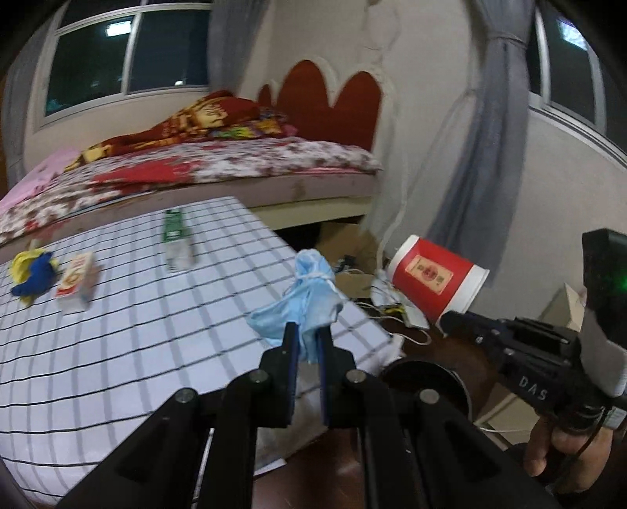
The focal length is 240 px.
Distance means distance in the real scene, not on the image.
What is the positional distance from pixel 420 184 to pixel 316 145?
1.512 feet

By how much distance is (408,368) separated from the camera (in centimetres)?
47.0

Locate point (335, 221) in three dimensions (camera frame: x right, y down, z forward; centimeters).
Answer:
(13.5, -21.2, 108.8)

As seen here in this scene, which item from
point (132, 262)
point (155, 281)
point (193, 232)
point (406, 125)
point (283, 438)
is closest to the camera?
point (283, 438)

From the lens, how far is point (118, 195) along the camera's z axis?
455mm

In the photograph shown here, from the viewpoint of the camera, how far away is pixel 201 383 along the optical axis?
0.187 m

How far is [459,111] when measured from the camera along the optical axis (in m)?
0.629

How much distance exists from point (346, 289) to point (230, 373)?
77.3 centimetres

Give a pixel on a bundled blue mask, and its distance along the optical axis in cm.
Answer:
(304, 304), 12.8 cm

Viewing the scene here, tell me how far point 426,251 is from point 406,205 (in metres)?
0.902

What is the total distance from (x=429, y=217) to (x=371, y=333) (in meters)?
0.826

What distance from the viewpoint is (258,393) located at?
0.068 meters

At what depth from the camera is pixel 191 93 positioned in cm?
141.6

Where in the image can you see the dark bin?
(425, 380)

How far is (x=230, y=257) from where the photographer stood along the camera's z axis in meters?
0.358

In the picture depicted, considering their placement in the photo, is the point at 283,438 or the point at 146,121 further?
the point at 146,121

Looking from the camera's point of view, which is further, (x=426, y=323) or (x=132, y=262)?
(x=426, y=323)

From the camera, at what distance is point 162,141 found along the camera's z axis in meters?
1.041

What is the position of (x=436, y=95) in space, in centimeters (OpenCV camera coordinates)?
(52.5, -69.4, 67.4)
